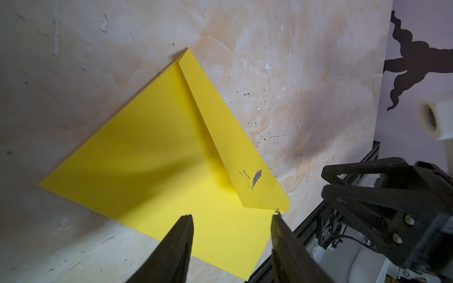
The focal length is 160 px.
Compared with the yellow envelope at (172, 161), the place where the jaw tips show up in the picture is lower.
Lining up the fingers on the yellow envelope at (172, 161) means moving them 4.2 cm to the left and 1.8 cm up.
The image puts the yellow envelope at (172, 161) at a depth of 11.8 cm.
